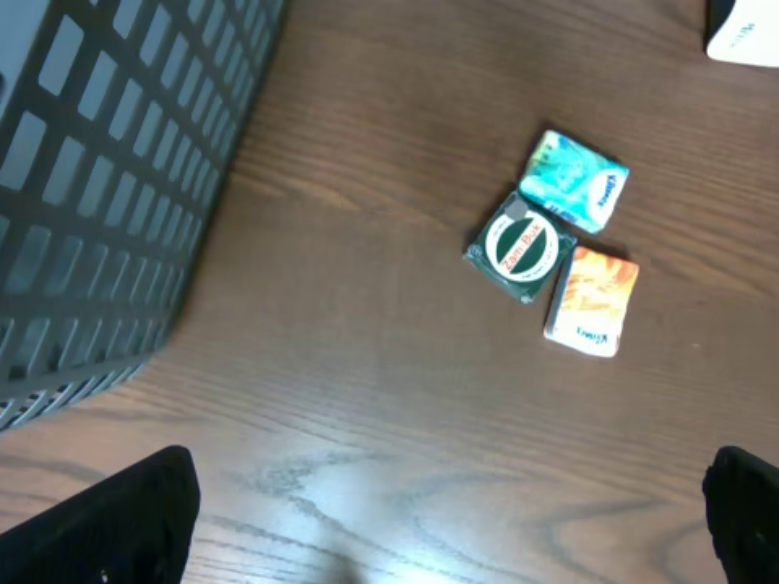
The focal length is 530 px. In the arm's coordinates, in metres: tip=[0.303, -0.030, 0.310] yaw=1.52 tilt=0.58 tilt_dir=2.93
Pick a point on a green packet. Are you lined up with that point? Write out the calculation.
Green packet: pixel (520, 249)
Going straight down, the gripper lands at: (402, 381)
Error right in the image: about 0.086 m
Error up in the image: about 0.101 m
Image right, in the arm's axes = (cos(yaw), sin(yaw)) = (cos(1.52), sin(1.52)) = (0.051, 0.999)
Image up, in the arm's axes = (-sin(yaw), cos(yaw)) = (-0.999, 0.051)
Move = error right * image right + error up * image up = 0.086 * (0.051, 0.999) + 0.101 * (-0.999, 0.051) = (-0.097, 0.091) m
New position = tip + move = (0.303, -0.030) + (-0.097, 0.091) = (0.206, 0.061) m
Distance to move = sqrt((-0.097)^2 + 0.091^2) = 0.133 m
Lined up (within 0.02 m)? 0.133 >= 0.02, so no
